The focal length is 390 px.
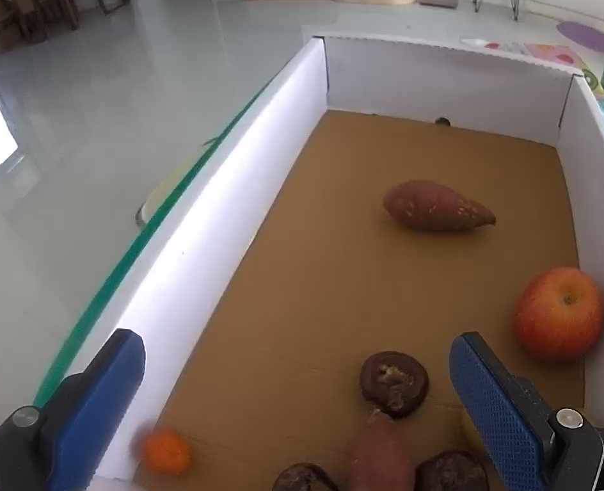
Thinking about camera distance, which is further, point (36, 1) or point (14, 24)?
point (14, 24)

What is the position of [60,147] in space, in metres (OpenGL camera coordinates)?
(-1.188, 0.467, -1.639)

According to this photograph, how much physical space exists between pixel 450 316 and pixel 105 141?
1.746m

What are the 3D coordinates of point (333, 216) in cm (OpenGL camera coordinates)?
(2.8, 2.6, -34.6)

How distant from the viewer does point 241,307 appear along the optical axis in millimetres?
295

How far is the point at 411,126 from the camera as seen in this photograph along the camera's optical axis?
419 mm

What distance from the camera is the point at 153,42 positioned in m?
2.290

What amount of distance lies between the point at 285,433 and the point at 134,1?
433.1cm

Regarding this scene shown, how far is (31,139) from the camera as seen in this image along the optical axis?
174.5cm

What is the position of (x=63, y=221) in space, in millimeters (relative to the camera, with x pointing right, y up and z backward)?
(-912, 82, -1316)

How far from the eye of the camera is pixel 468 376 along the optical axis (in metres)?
0.095

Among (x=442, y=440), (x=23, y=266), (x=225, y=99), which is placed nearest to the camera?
(x=442, y=440)

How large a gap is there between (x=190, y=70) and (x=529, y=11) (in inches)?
89.14

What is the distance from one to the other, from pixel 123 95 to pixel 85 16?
8.245ft

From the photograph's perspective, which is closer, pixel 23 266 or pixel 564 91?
pixel 564 91

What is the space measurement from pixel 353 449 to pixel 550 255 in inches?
8.96

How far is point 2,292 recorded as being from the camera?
112.8 cm

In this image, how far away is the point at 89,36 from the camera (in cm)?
273.7

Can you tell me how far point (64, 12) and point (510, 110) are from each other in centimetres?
415.4

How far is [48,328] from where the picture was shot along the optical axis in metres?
1.037

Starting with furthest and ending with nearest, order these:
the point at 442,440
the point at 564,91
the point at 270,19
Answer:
the point at 270,19
the point at 564,91
the point at 442,440

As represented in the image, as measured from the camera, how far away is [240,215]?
30.1 centimetres

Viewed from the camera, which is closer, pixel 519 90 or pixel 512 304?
pixel 512 304
